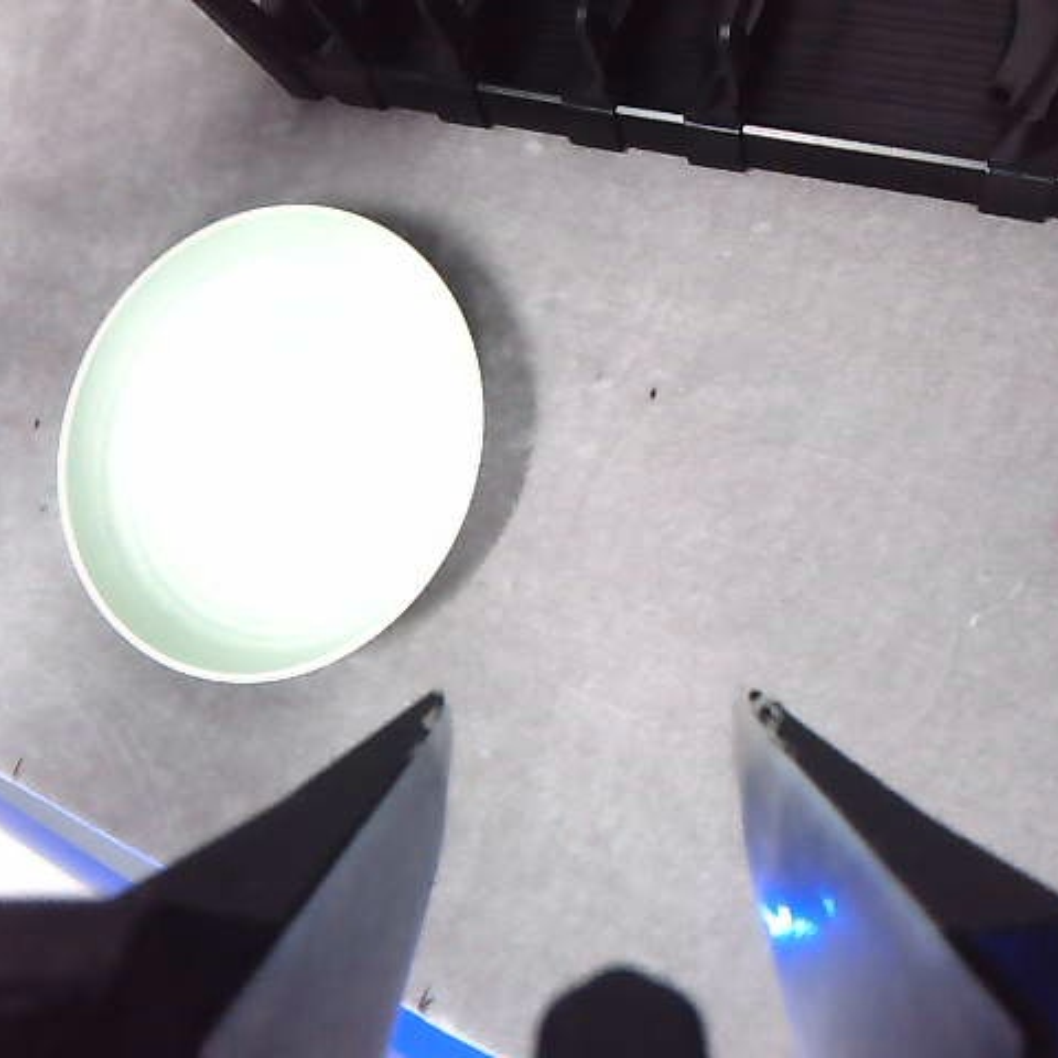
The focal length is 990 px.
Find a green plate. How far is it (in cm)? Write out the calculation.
Pixel: (272, 441)
Opposite edges: (102, 613), (439, 276)
Size in the image = sqrt((439 - 102)^2 + (613 - 276)^2) = 477 px
True size: about 20.0 cm
Depth = focal length * true size / size in the image = 990 * 20.0 / 477 = 41.5 cm
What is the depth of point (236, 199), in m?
0.46
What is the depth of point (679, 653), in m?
0.37
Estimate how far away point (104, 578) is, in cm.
43.4
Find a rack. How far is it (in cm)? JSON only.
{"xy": [812, 89], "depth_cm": 38.3}
